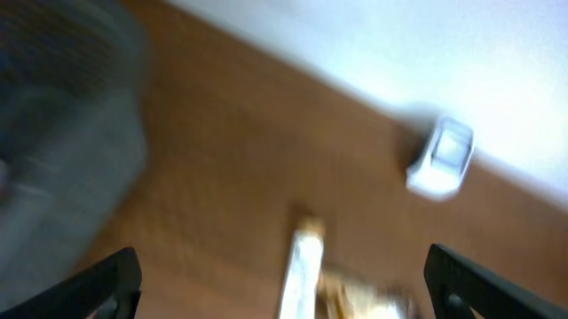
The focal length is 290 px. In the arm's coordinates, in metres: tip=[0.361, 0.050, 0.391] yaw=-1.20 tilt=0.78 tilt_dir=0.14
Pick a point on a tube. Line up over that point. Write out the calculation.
Tube: at (302, 265)
Going straight down, the gripper lands at: (229, 250)
Offset right in the image ≈ 0.113 m
Offset up in the image ≈ -0.021 m
Image right, in the arm's axes = (cos(yaw), sin(yaw)) = (cos(-1.20), sin(-1.20)) = (0.362, -0.932)
Image up, in the arm's axes = (-sin(yaw), cos(yaw)) = (0.932, 0.362)
Move = offset right * image right + offset up * image up = 0.113 * (0.362, -0.932) + (-0.021) * (0.932, 0.362) = (0.021, -0.113) m
Target = tip + move = (0.361, 0.050) + (0.021, -0.113) = (0.382, -0.063) m
Length of the move = sqrt(0.021^2 + (-0.113)^2) = 0.115 m
Lined up before the move (within 0.02 m)? 0.115 >= 0.02, so no
